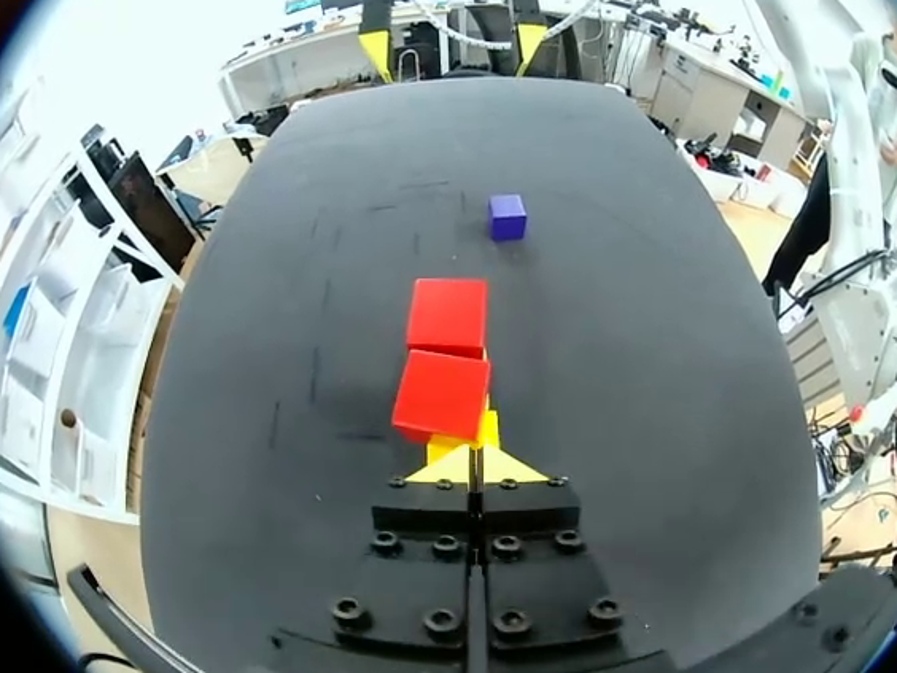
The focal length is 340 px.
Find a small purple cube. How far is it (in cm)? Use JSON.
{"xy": [508, 213], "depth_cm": 28.4}
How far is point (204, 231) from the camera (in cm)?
104.9
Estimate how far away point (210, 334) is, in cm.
26.2
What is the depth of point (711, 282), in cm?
28.6
